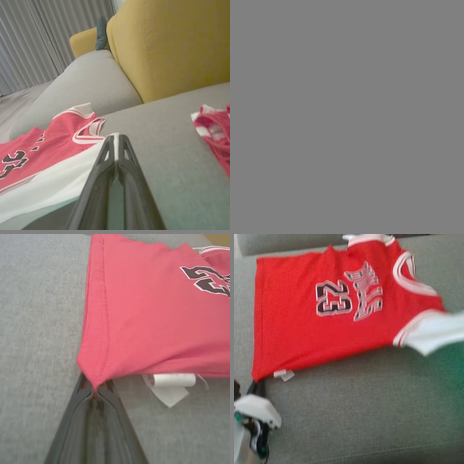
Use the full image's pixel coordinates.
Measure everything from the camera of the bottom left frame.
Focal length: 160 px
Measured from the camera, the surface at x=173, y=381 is 105 millimeters away.
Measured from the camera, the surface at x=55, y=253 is 183 millimeters away.
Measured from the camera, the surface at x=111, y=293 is 154 millimeters away.
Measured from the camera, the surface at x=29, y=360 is 96 millimeters away.
